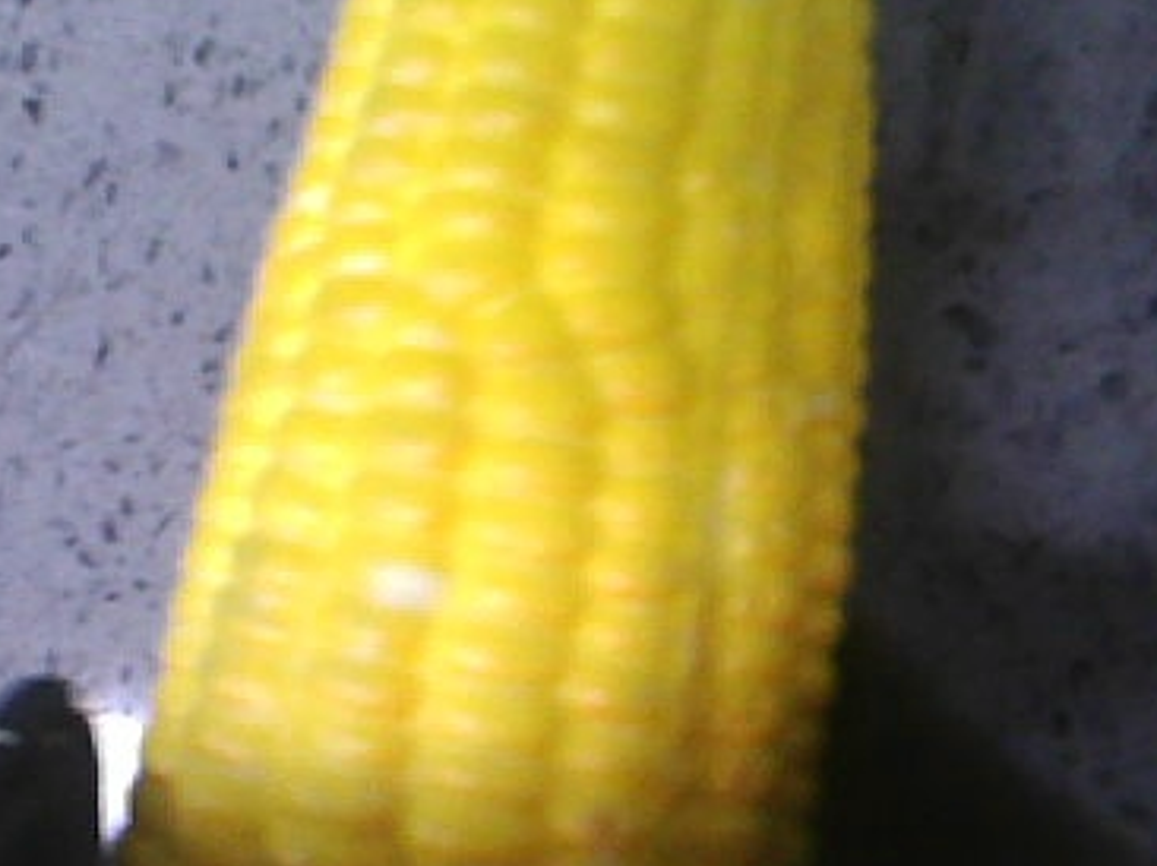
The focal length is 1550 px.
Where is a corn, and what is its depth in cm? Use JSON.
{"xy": [466, 851], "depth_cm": 9.3}
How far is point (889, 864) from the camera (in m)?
0.099
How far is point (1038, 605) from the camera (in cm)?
12.9
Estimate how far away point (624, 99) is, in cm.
10.0
